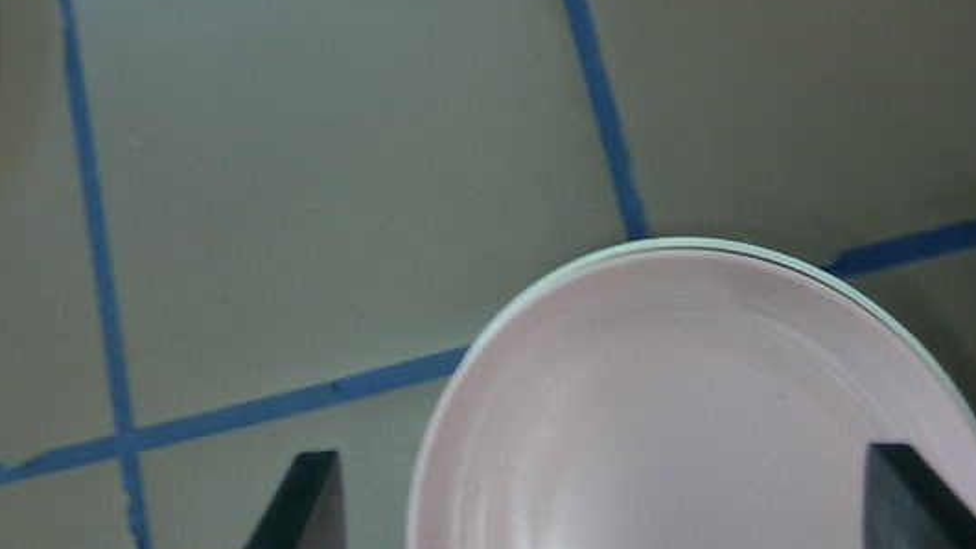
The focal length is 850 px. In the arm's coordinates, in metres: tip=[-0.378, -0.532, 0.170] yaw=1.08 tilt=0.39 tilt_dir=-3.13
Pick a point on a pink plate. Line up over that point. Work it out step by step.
Pink plate: at (656, 428)
Where the gripper would land: (658, 409)
Offset right in the picture ≈ -0.001 m
Offset up in the picture ≈ -0.006 m
Picture right, in the arm's axes = (cos(yaw), sin(yaw)) = (cos(1.08), sin(1.08)) = (0.471, 0.882)
Picture up, in the arm's axes = (-sin(yaw), cos(yaw)) = (-0.882, 0.471)
Move = offset right · picture right + offset up · picture up = -0.001 · (0.471, 0.882) + (-0.006) · (-0.882, 0.471) = (0.005, -0.004) m
New position = tip + move = (-0.378, -0.532) + (0.005, -0.004) = (-0.373, -0.536) m
Length of the move = √(0.005² + (-0.004)²) = 0.006 m
Lined up before moving (within 0.02 m)? 0.006 < 0.02, so yes
